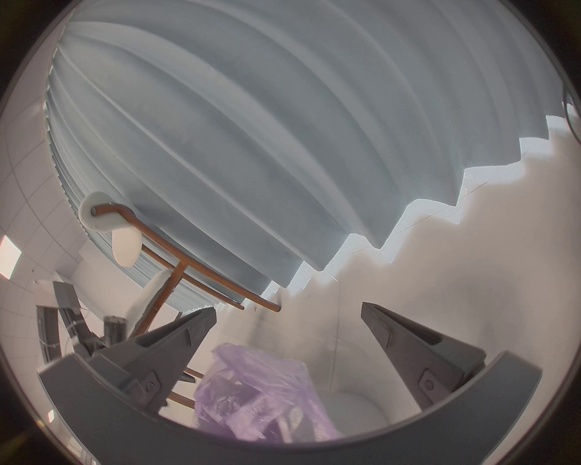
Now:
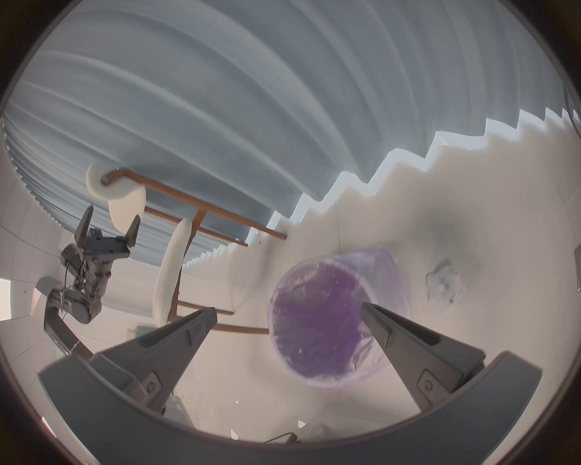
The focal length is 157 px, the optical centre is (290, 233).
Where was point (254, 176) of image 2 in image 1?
[245, 235]
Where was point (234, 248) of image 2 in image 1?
[231, 308]
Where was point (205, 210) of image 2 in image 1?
[185, 264]
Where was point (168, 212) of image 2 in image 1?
[164, 257]
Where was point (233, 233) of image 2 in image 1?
[228, 295]
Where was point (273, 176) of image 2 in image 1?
[267, 236]
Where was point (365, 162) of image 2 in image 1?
[375, 222]
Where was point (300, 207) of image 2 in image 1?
[299, 276]
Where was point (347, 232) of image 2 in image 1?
[351, 316]
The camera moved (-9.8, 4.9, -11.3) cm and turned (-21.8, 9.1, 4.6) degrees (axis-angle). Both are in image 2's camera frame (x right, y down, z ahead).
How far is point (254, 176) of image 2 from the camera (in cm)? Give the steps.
Match in image 1: (245, 235)
Lens distortion: small
Without the rotation = (245, 235) rotated by (21.8, -9.1, -4.6) degrees = (210, 176)
Parallax in x = 210 - 254 = -44 px
Pixels from centre = 210 - 290 = -80 px
Depth = (focal length * move right - pixels from centre * move ahead) / parallax = (157 * (-9.8) - (-80) * (-11.3)) / (-44) = (-1538.6 - 904) / (-44) = -2442.6 / (-44) = 55.5 cm
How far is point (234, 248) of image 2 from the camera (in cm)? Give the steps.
Match in image 1: (231, 308)
Lens distortion: too large to triangulate
Estimated depth: about 108.2 cm
